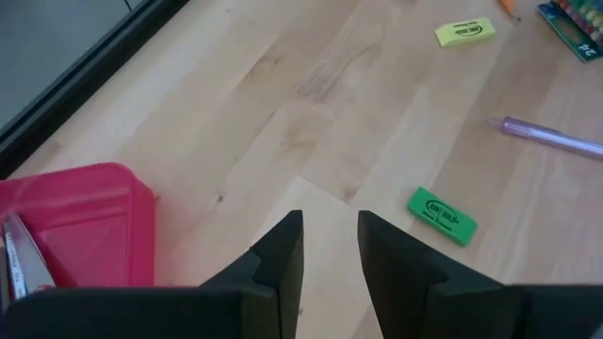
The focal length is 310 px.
(1) Suppose a hand presses on the camera-view left side of the yellow eraser at x=476, y=29 and shoves it sideways; will the yellow eraser at x=476, y=29 go away from the gripper or toward the gripper?
Solution: away from the gripper
(2) If air were blown at the yellow eraser at x=476, y=29 from the outside inward toward the photo's middle, which way would the yellow eraser at x=476, y=29 be pushed, left or right?
Solution: left
(3) Sorting by position in the frame with the highest in the image listed first, which of the yellow eraser at x=476, y=29 or the green eraser at x=455, y=224 comes first?
Solution: the yellow eraser
